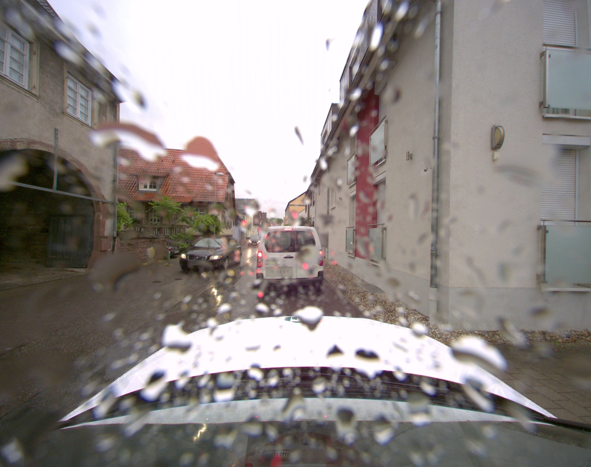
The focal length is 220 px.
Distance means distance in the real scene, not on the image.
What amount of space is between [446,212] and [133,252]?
1173 centimetres

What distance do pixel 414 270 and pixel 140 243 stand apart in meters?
11.3

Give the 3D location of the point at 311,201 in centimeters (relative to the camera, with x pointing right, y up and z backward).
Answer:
(131, 342, -2504)

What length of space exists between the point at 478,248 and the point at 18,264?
45.3ft

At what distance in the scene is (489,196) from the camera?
147 inches

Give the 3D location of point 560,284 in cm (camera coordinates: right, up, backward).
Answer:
(455, -90, -386)

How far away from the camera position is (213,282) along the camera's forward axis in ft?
29.2

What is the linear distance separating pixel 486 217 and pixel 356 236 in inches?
185

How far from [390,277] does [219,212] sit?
606 inches

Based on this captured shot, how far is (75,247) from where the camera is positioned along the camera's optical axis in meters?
8.19

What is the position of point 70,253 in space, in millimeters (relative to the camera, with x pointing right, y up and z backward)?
(-8462, -766, -8169)

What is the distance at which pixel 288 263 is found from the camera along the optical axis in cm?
555

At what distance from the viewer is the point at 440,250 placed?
3843 mm

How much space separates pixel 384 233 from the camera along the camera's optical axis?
5996 millimetres

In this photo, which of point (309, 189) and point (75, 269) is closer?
point (75, 269)

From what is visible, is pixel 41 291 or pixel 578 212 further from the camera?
pixel 41 291

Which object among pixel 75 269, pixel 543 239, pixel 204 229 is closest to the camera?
pixel 543 239

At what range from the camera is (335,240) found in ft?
39.6

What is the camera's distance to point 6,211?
8048mm

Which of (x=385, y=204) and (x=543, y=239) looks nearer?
(x=543, y=239)

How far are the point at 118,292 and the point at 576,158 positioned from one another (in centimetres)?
1009

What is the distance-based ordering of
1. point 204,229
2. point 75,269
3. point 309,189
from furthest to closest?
point 309,189
point 204,229
point 75,269

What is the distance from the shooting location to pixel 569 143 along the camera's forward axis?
150 inches
